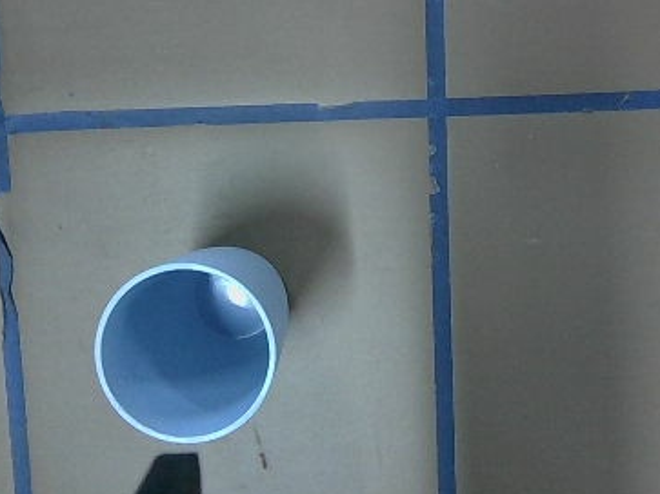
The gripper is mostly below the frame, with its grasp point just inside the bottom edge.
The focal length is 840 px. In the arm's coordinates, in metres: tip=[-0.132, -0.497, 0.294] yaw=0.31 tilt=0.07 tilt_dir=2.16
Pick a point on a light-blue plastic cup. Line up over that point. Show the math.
Light-blue plastic cup: pixel (190, 336)
Going straight down, the gripper lands at: (425, 250)
Gap right in the image: about -0.127 m
Gap up in the image: about -0.041 m
Image right, in the arm's axes = (cos(yaw), sin(yaw)) = (cos(0.31), sin(0.31)) = (0.952, 0.305)
Image up, in the arm's axes = (-sin(yaw), cos(yaw)) = (-0.305, 0.952)
Move = gap right * image right + gap up * image up = -0.127 * (0.952, 0.305) + (-0.041) * (-0.305, 0.952) = (-0.108, -0.078) m
New position = tip + move = (-0.132, -0.497) + (-0.108, -0.078) = (-0.240, -0.575) m
Distance to move = sqrt((-0.108)^2 + (-0.078)^2) = 0.133 m
Lined up before moving (within 0.02 m)? 0.133 >= 0.02, so no
